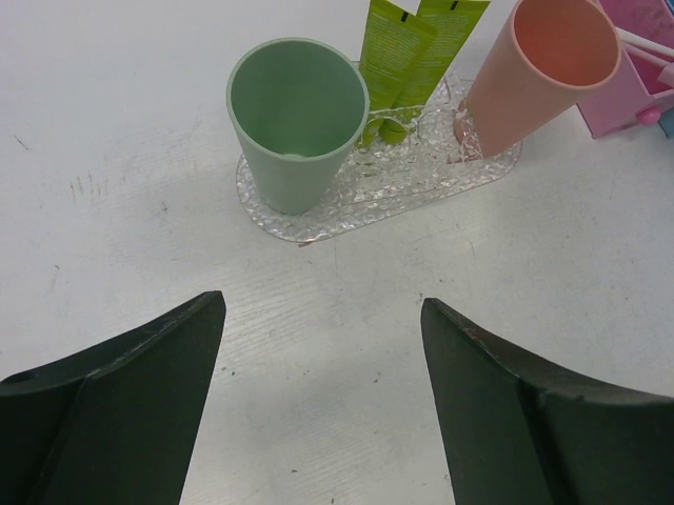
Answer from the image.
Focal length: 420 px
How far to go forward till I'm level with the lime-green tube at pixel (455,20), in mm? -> 209 mm
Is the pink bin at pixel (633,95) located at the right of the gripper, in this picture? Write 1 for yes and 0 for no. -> 1
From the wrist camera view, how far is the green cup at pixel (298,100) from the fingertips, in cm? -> 21.1 cm
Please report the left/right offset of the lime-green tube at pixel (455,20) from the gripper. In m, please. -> right by 0.080 m
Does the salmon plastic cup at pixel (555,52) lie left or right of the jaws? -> right
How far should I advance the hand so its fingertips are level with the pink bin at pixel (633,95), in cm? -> 28.5 cm
